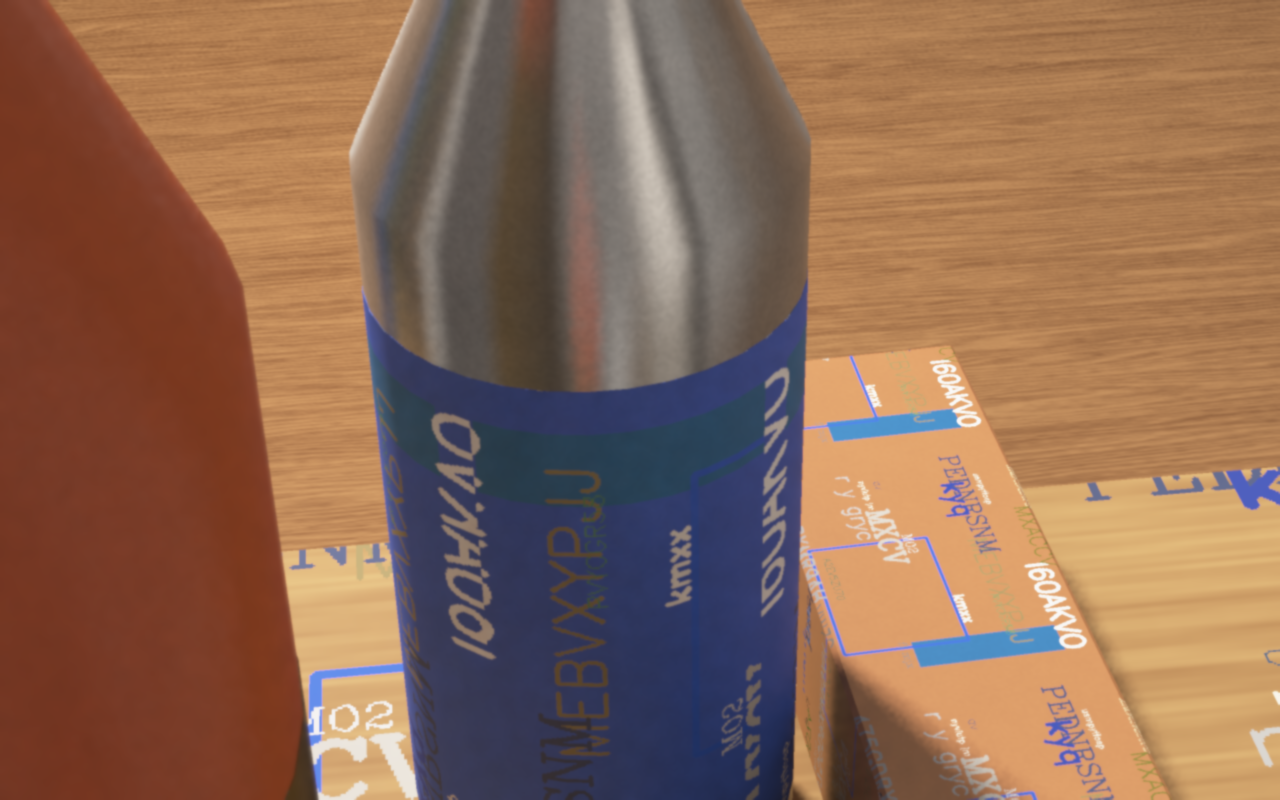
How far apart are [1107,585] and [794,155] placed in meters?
0.161

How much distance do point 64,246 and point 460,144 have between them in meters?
0.137

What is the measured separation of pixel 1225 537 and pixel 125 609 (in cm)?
32.2

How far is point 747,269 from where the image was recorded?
0.280 m

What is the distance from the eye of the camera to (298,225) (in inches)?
75.52

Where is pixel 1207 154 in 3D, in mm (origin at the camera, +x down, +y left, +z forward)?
(-219, -505, 1988)

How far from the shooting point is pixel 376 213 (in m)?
0.281

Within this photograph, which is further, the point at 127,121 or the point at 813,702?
the point at 813,702

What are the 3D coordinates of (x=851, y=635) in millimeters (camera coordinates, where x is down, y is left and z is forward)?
(37, -33, 353)

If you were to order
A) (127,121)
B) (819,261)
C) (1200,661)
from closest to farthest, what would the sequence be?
(127,121)
(1200,661)
(819,261)

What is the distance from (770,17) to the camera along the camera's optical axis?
222.7 cm

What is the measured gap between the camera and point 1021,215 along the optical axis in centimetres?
190.9

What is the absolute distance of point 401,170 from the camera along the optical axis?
0.278 metres

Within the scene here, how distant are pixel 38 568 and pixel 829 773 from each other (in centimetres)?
24.6

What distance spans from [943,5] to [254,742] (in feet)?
7.053

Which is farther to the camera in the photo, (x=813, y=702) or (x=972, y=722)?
(x=813, y=702)

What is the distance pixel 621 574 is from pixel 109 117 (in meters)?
0.160

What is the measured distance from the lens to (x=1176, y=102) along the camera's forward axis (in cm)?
206.7

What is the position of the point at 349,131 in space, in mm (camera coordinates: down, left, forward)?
(-247, 267, 2052)

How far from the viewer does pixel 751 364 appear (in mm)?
289

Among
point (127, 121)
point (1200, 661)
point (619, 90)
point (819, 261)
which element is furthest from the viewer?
point (819, 261)

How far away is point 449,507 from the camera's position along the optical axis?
29.9cm

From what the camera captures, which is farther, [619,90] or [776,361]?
[776,361]
